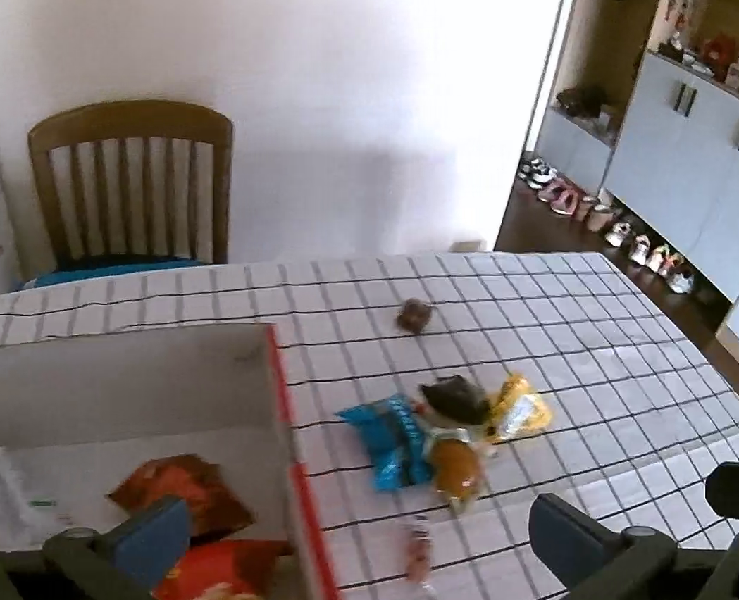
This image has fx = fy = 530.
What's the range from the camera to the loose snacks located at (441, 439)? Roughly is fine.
0.37 meters

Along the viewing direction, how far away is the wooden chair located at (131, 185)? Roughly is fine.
1.00 meters

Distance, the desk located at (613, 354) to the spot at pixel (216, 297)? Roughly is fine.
0.42 meters

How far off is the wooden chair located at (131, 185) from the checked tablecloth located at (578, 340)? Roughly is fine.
0.90 meters

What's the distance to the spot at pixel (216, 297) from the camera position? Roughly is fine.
0.51 meters

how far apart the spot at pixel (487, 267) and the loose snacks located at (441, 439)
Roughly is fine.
0.30 meters

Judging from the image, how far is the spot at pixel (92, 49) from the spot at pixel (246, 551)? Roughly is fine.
0.97 meters

